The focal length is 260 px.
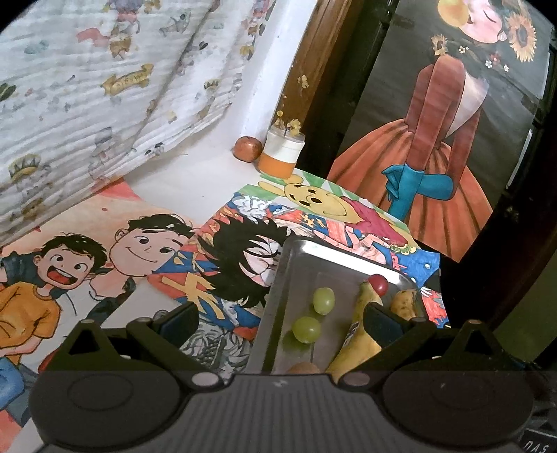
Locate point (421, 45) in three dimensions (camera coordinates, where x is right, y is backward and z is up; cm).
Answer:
(43.9, -53.4, 60.7)

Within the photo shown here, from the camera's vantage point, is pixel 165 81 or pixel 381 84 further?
pixel 381 84

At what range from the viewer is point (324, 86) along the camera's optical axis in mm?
608

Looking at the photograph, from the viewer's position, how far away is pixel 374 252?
15.20 inches

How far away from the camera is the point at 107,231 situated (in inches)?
9.50

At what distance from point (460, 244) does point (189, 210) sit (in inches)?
35.24

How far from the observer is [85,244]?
0.694 feet

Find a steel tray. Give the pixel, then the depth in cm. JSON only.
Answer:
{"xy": [275, 307], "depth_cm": 23.0}

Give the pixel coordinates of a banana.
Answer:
(359,331)

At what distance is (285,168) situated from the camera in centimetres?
53.9

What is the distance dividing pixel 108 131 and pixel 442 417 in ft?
1.072

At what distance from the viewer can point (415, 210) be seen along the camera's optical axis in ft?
2.560

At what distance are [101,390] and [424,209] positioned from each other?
0.909 m

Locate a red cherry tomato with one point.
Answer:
(378, 284)

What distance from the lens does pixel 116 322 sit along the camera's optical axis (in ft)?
0.525

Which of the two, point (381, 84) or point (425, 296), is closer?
point (425, 296)

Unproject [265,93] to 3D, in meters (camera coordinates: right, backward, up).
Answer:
(-0.037, -0.567, 0.365)

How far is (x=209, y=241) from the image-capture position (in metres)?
0.293

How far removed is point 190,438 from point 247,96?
63.9 cm

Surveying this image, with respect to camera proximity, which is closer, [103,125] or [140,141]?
[103,125]
